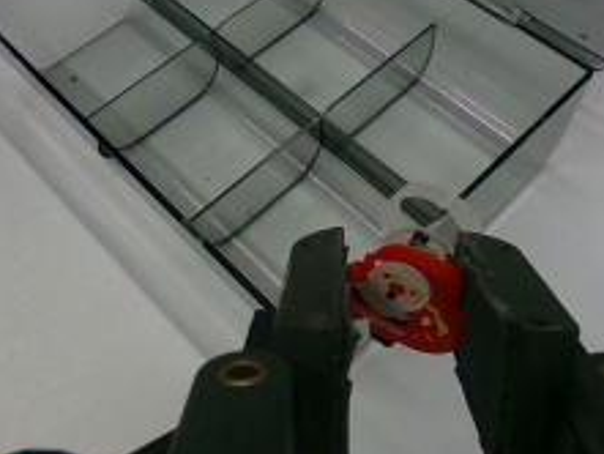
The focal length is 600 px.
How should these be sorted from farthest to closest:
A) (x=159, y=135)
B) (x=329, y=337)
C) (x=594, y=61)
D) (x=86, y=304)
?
(x=159, y=135), (x=86, y=304), (x=594, y=61), (x=329, y=337)

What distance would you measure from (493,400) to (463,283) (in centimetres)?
2.2

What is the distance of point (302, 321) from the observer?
0.08 meters

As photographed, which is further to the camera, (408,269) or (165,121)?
(165,121)

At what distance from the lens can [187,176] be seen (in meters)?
0.23

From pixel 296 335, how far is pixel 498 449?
0.03 m

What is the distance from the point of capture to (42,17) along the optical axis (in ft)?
0.80

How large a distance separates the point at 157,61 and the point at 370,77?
0.10 meters

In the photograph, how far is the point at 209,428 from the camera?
6.2 centimetres

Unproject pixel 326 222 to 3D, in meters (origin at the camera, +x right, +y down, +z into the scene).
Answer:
(0.009, -0.001, 0.212)

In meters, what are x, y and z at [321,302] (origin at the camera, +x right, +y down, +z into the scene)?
(0.003, 0.010, 0.081)

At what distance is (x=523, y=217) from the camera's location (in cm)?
20.5

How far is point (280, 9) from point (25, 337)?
0.511 feet

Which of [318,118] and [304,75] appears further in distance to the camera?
[304,75]

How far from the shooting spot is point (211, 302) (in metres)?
0.20

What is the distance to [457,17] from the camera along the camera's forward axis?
210mm

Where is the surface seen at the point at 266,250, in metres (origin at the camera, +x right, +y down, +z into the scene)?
(-0.012, 0.008, 0.210)

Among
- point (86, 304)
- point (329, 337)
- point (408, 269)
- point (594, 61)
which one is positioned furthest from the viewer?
point (86, 304)

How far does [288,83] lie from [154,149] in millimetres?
59

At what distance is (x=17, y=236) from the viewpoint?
0.23 metres

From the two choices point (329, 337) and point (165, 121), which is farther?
point (165, 121)

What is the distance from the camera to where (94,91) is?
0.831ft

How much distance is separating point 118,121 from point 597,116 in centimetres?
18.0
